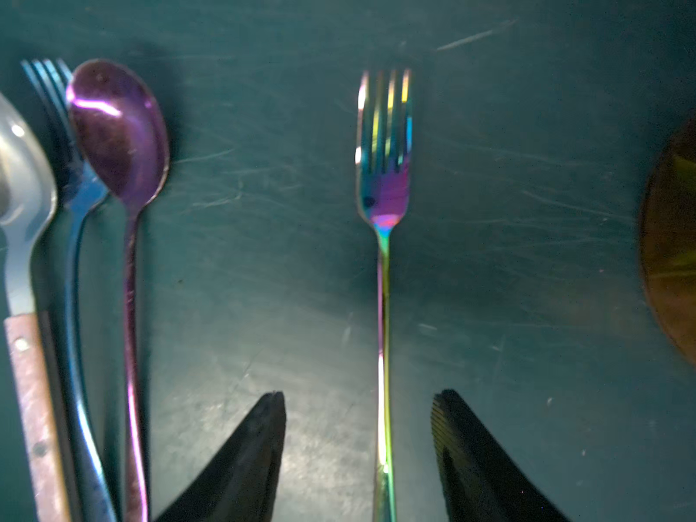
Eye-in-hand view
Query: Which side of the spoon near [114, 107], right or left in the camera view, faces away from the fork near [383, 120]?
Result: Left
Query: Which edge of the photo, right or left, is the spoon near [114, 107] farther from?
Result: Right
